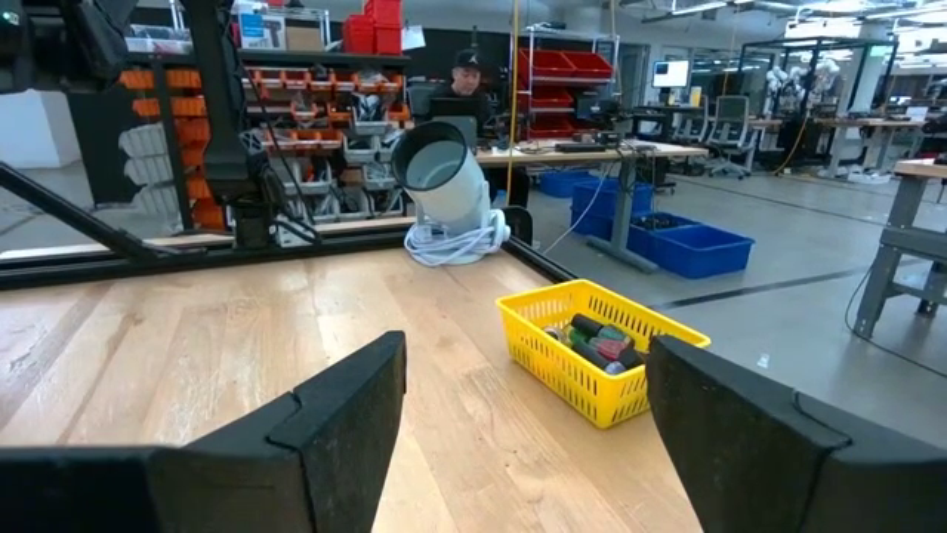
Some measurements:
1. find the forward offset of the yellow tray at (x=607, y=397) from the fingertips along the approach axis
Close to 19.3 cm.
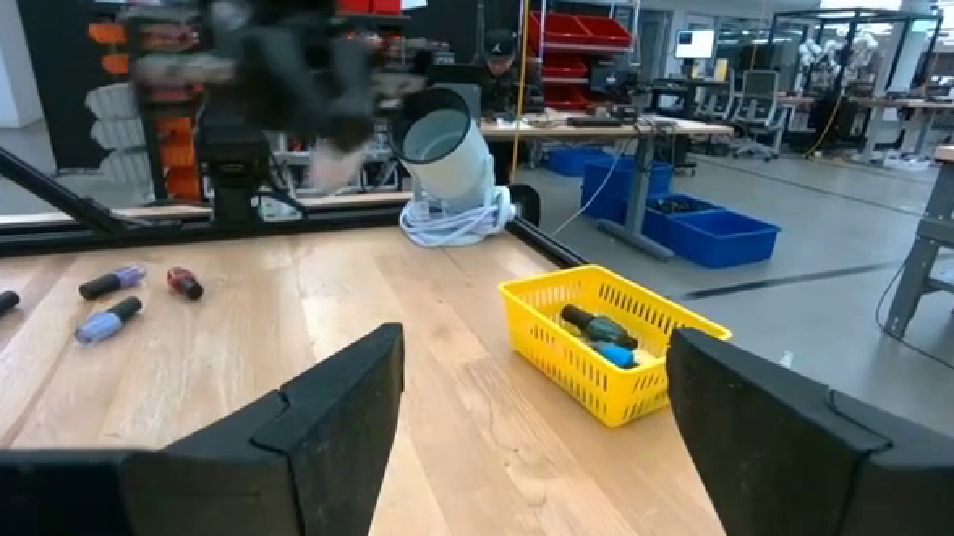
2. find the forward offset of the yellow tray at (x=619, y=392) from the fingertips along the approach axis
Close to 19.3 cm.
